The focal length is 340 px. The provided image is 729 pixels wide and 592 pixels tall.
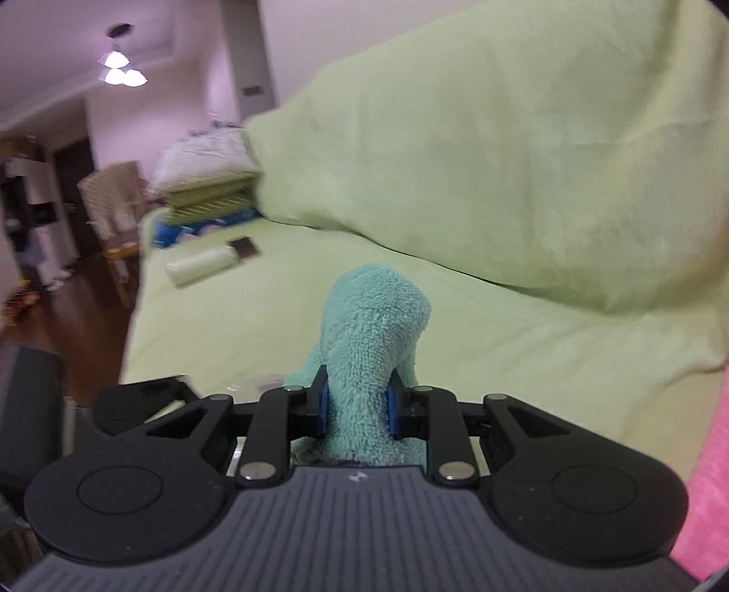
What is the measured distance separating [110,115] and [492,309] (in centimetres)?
444.3

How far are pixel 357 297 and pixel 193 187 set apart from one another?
4.312 feet

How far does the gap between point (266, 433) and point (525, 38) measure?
1.504ft

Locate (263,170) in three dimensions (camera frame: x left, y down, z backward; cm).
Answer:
(36.8, -47.3, -125.1)

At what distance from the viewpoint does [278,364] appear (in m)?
0.389

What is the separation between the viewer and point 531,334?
1.164 feet

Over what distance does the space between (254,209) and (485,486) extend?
1480 mm

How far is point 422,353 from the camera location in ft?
1.197

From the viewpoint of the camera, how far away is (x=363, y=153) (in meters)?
0.668

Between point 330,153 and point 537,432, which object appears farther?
point 330,153

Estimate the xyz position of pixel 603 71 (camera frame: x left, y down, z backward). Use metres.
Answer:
(-0.256, -0.228, -0.226)

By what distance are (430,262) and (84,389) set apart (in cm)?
187.1

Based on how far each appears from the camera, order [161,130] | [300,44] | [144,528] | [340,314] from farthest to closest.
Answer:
[161,130] → [300,44] → [340,314] → [144,528]

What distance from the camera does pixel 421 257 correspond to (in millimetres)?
607

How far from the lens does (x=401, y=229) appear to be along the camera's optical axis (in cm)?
63.2

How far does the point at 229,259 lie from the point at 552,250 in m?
0.744

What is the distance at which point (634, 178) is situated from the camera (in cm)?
24.3

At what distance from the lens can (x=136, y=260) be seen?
2096 millimetres

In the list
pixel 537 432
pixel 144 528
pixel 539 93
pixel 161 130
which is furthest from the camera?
pixel 161 130

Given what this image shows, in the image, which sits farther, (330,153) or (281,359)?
(330,153)

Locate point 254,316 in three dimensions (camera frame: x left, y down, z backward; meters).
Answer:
(0.160, 0.041, -0.520)

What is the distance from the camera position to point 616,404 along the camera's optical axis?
24.2cm

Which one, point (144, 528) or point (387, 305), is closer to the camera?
point (144, 528)
